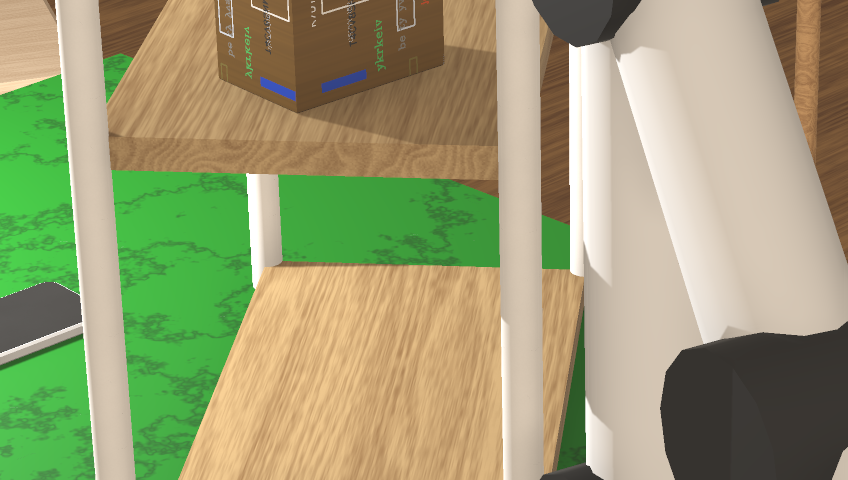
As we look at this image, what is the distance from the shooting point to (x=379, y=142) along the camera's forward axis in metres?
1.395

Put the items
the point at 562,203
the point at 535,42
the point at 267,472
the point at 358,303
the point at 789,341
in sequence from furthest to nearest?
1. the point at 562,203
2. the point at 358,303
3. the point at 267,472
4. the point at 535,42
5. the point at 789,341

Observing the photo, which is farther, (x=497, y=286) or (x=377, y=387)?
(x=497, y=286)

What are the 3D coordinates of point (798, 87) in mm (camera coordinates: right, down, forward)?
(442, -180, 3383)

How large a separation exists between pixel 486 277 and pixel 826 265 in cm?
70.0

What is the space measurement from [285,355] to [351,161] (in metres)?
0.408

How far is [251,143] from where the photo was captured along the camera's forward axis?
140.2 centimetres

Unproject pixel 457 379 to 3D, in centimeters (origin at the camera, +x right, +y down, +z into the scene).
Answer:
(2.1, 8.5, 175.4)

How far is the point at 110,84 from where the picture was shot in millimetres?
2264

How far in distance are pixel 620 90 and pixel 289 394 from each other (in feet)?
1.690

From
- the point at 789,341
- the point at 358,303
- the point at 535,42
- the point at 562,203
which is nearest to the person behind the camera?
the point at 789,341

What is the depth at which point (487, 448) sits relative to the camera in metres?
1.674

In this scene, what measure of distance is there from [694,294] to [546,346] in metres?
0.581

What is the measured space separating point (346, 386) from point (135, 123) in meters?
0.369

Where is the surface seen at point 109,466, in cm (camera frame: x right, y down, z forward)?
(-16.2, 11.7, 147.8)

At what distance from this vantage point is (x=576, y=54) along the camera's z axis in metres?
1.818

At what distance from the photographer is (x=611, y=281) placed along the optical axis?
4.344ft

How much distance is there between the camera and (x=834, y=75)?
3.915 metres

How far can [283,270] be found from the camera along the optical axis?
1.902 metres

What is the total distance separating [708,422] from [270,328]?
0.679 m

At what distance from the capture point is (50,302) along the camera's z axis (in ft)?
6.198
